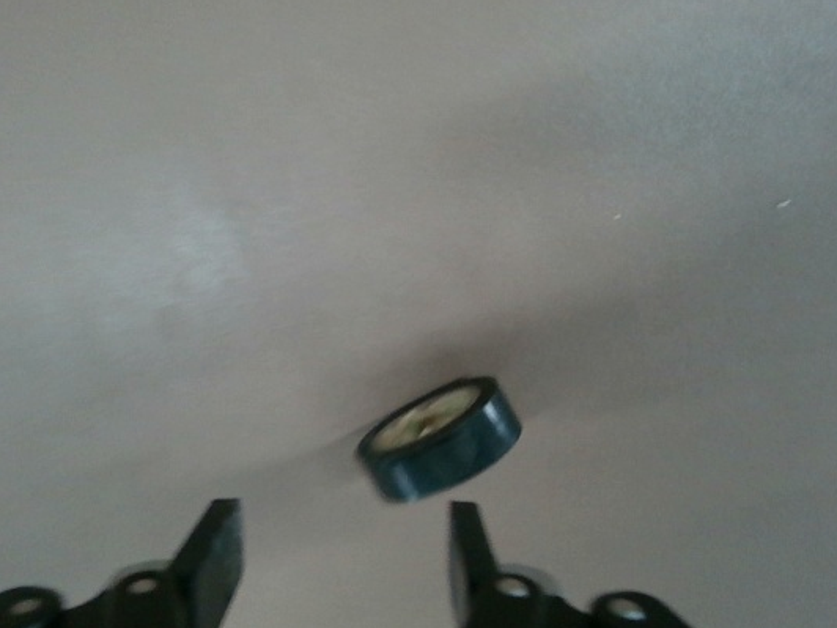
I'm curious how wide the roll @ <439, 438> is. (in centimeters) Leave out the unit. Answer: 5.2
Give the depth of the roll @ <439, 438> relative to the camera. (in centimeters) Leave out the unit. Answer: 19.2
